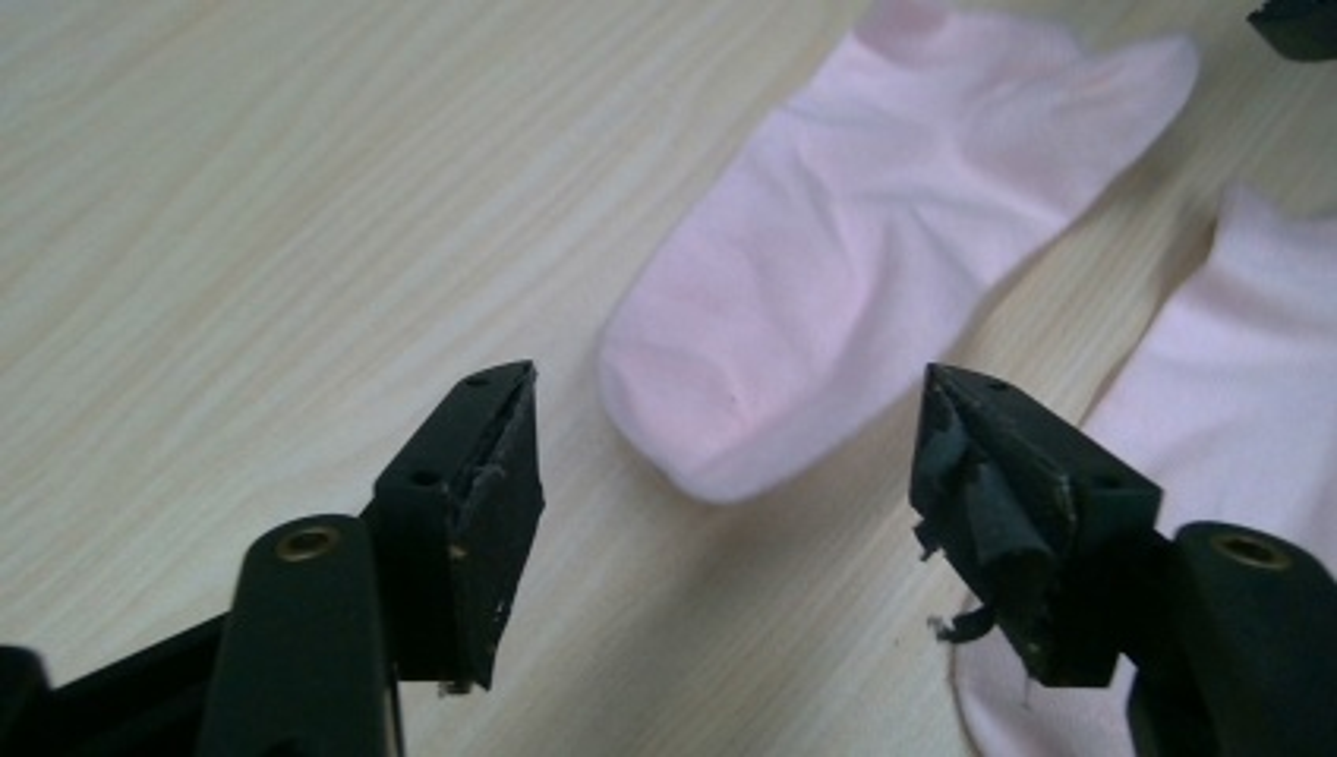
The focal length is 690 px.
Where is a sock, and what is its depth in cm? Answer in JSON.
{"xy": [960, 134], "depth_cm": 19.6}
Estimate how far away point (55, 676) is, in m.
0.151
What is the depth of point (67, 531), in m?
0.163
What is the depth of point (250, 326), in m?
0.182
